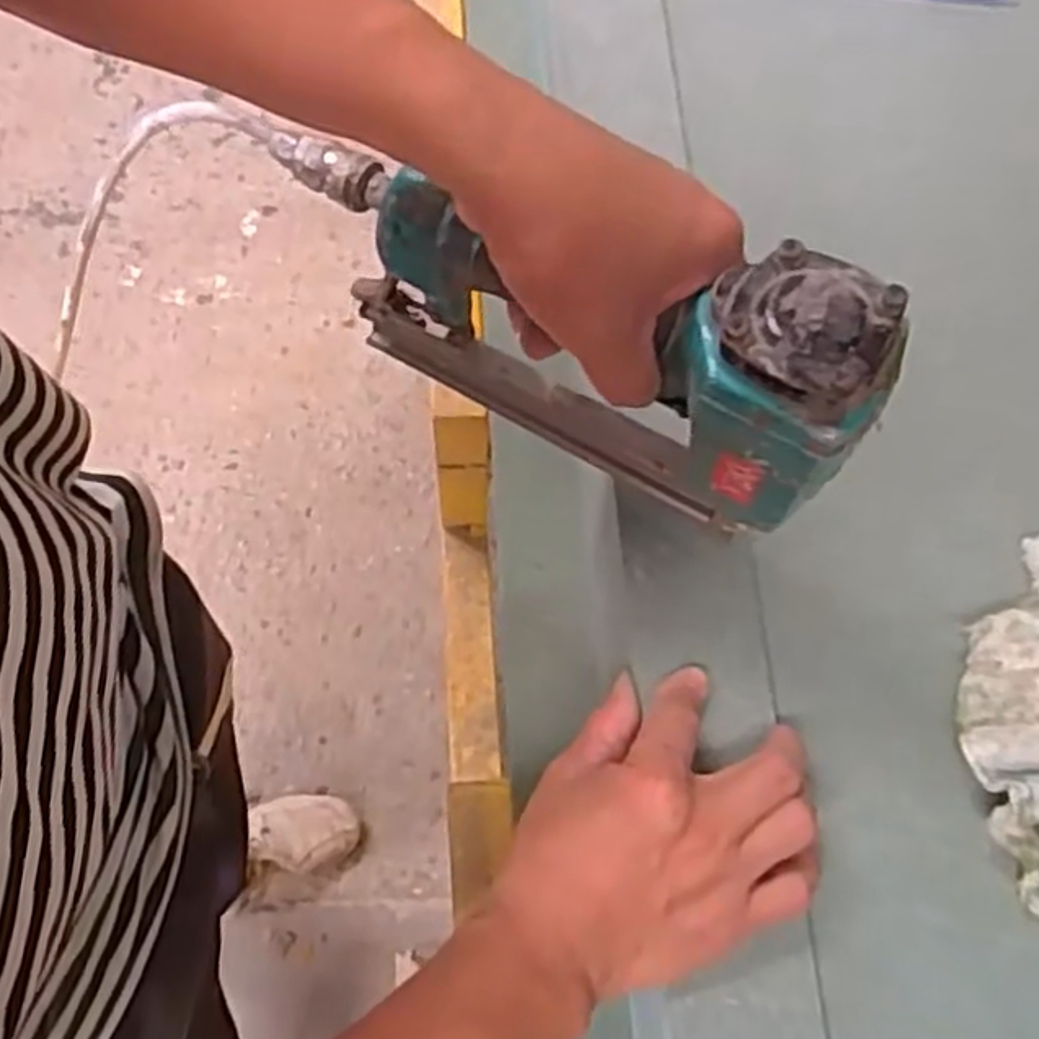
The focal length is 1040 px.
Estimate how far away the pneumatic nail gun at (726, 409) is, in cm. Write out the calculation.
Endpoints: (357, 294), (856, 444)
Physical span ~ 21.1 cm
Span in the image = sqrt((856 - 357)**2 + (444 - 294)**2) = 521 px
Distance = focal length * physical span / span in the image = 1040 * 21.1 / 521 = 42.1 cm
